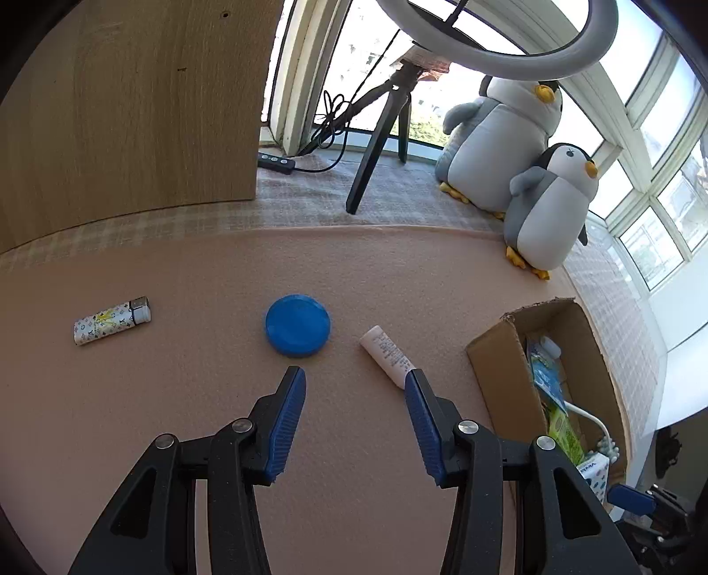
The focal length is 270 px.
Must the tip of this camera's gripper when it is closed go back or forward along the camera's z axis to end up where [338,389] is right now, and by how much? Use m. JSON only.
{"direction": "forward", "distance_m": 0.067}

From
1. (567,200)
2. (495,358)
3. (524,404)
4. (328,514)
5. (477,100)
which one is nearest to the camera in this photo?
(328,514)

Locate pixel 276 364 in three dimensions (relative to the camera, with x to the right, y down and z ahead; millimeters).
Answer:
(-58, 47, 193)

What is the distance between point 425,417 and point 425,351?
0.163 metres

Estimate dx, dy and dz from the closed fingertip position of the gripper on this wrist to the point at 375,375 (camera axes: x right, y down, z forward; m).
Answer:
(0.017, 0.024, 0.081)

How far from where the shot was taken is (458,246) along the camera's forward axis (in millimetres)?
333

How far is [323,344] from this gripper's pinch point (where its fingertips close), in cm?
8.0

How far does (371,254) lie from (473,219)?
220 millimetres

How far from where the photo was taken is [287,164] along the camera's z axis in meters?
0.314

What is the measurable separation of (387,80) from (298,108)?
118mm

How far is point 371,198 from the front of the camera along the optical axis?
336 millimetres

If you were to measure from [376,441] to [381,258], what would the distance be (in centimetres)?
17.8

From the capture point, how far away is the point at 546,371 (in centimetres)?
22.1

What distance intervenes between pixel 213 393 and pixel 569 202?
0.459m

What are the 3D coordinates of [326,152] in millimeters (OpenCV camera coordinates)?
(-44, -226, 366)

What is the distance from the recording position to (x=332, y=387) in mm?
196

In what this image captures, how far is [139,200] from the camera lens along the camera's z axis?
8.32 inches

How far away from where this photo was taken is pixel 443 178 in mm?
410

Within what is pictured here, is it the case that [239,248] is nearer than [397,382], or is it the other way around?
[397,382]

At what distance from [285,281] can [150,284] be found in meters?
0.127

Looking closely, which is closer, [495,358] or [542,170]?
[495,358]

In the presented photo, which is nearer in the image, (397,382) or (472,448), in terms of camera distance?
(472,448)

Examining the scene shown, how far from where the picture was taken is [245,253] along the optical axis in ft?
0.775

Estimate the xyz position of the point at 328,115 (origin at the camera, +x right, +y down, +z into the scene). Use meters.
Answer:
(-0.033, -0.233, 0.281)

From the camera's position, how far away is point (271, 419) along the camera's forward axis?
8.2 centimetres

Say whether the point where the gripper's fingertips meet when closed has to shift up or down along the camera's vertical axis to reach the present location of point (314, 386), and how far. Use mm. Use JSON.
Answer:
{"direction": "down", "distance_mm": 28}

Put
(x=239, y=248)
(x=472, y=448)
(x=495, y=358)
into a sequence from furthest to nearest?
1. (x=239, y=248)
2. (x=495, y=358)
3. (x=472, y=448)
